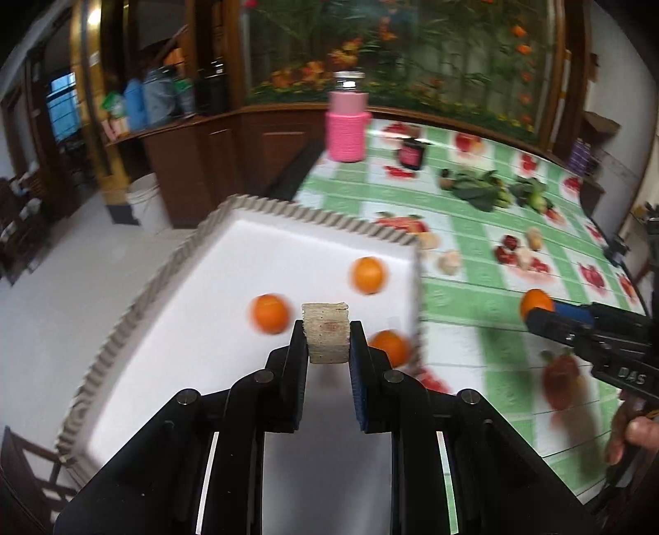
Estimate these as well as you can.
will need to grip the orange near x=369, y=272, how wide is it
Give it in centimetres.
3.2 cm
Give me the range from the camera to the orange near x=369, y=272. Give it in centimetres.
22.5 cm
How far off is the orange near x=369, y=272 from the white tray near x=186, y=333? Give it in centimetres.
17.1 cm
